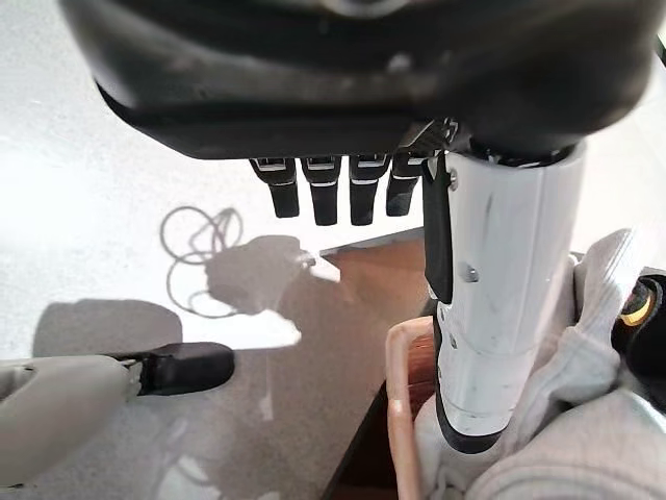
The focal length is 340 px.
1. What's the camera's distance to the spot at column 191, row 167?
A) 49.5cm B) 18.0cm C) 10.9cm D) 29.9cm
A)
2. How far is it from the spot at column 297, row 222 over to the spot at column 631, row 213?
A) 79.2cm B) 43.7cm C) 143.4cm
A)
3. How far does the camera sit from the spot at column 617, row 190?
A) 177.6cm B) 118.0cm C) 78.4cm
C)
